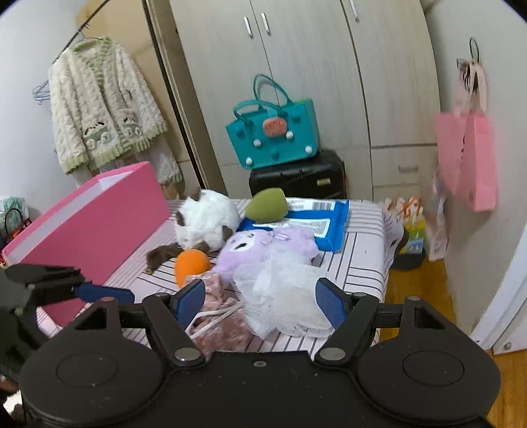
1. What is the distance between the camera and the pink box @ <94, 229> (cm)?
28.6
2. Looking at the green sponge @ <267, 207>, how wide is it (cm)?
4.7
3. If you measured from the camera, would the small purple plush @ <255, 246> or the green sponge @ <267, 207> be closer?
small purple plush
